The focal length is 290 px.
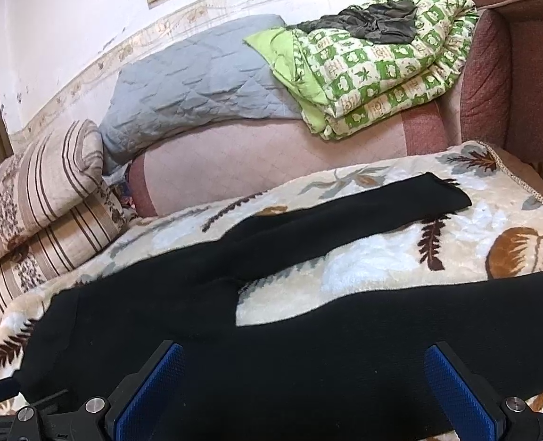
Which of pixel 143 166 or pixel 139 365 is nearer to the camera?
pixel 139 365

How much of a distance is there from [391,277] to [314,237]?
0.116m

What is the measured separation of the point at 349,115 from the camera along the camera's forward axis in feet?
1.669

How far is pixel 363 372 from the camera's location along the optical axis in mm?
159

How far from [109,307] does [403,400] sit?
0.330 metres

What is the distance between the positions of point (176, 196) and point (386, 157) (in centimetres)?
50.1

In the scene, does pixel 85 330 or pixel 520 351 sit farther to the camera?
pixel 85 330

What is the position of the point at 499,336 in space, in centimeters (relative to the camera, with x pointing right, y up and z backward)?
(15.6, -7.5, -14.2)

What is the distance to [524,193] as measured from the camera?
30.3 cm

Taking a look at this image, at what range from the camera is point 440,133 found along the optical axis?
54.2 cm

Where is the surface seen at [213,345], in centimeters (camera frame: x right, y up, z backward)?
(-5.1, -10.4, -22.8)

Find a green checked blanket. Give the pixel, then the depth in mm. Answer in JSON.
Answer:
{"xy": [381, 71], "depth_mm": 451}

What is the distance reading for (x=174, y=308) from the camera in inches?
10.99

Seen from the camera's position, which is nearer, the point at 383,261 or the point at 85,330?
the point at 383,261

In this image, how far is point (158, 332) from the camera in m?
0.257

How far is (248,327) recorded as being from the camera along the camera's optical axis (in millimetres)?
239

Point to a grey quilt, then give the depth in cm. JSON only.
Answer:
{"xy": [202, 76], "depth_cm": 60.5}

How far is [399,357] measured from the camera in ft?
0.518

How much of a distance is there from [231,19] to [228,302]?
865mm
